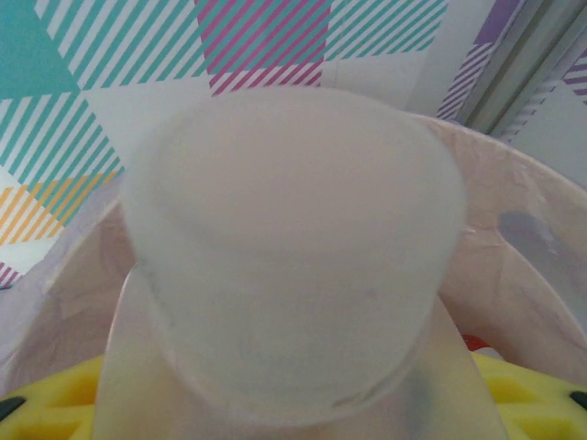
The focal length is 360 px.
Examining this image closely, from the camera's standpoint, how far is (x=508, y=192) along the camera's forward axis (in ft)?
0.62

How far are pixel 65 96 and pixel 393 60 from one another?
245mm

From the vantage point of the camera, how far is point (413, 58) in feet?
0.94

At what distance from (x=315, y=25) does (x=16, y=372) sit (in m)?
0.25

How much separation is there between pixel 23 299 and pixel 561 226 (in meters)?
0.24

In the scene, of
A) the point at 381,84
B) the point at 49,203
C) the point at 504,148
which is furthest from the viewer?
the point at 49,203

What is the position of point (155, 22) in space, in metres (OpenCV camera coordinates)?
(-0.082, -0.122, 0.219)

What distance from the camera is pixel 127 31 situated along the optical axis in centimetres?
22.0

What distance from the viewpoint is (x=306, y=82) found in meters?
0.29

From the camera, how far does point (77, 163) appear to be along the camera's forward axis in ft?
0.99

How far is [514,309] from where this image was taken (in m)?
0.21

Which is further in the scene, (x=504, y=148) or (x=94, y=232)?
(x=504, y=148)

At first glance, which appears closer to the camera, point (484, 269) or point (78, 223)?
point (78, 223)

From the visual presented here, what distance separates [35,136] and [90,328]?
0.19 meters

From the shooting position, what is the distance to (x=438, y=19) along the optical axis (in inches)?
10.35

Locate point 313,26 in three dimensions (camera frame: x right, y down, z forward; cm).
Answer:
(1.6, -13.3, 24.4)

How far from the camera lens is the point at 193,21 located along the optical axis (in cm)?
22.4

